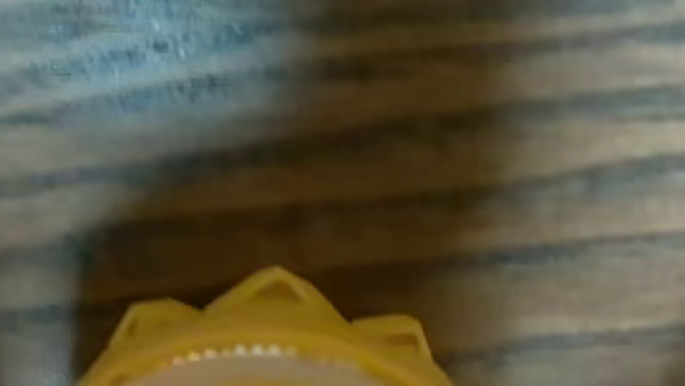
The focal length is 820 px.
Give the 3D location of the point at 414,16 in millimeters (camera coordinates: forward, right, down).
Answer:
(85, 7, -18)

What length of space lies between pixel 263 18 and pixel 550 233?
40 mm

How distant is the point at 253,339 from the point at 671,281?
0.049 m

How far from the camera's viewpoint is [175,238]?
0.093 metres

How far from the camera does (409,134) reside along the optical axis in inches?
3.50

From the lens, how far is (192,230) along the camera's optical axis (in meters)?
0.092

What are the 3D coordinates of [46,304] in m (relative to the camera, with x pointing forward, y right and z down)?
(0.095, -0.035, 0.013)

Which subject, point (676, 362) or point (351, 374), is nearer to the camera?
point (351, 374)

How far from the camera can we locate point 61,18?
0.084 metres

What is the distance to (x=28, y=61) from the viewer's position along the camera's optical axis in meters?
0.085

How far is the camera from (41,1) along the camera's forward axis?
83 mm

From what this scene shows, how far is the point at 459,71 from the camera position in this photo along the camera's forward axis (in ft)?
0.284

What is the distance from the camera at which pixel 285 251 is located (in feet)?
0.306

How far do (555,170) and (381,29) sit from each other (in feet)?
0.081

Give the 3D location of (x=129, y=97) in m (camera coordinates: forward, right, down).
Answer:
(0.087, -0.023, -0.010)

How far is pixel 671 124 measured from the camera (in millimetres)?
89

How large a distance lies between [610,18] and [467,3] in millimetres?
15
